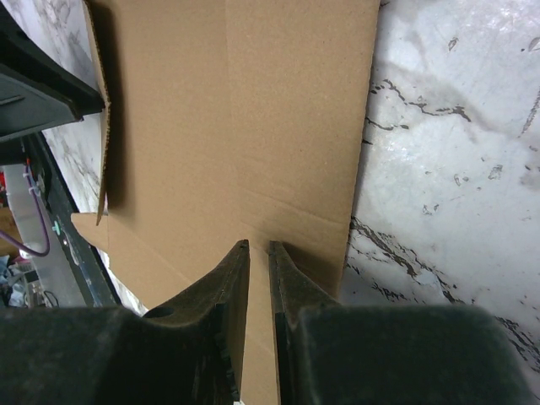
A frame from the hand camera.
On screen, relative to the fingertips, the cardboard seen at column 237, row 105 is higher.
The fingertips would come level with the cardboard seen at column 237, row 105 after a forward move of 5.0 cm.
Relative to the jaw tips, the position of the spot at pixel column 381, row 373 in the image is lower.
